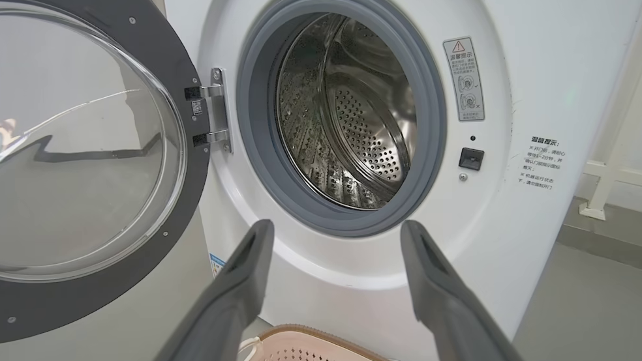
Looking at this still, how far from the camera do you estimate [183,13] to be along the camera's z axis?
0.52 metres

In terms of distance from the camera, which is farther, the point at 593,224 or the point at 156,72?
the point at 593,224

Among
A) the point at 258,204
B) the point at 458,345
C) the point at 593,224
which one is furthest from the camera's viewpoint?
the point at 593,224

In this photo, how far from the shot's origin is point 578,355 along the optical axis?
2.123 feet

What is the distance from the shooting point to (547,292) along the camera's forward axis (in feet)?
2.71

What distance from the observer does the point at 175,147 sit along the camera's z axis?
0.50 m

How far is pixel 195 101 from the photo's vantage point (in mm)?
511

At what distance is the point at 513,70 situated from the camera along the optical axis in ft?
0.95

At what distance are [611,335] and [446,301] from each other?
3.161 feet

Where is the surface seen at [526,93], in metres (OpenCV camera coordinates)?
(0.183, -0.078, 0.288)

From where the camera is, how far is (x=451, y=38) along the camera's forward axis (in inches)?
12.90

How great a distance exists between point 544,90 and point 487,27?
0.258 feet

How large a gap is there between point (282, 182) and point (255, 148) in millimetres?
72

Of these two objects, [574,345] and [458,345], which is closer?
[458,345]

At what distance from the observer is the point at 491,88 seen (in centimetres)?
31.8

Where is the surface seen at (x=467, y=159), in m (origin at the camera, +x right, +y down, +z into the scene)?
(0.160, -0.023, 0.353)

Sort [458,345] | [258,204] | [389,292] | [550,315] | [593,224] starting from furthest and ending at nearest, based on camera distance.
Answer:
[593,224]
[550,315]
[258,204]
[389,292]
[458,345]

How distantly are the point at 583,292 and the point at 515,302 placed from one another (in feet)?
2.35

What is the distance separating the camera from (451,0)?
1.037 ft

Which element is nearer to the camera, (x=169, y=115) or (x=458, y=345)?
(x=458, y=345)

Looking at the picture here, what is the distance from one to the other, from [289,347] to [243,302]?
0.53 meters

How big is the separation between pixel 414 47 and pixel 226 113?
34.0cm

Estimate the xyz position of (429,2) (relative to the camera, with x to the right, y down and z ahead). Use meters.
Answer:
(0.108, -0.177, 0.329)
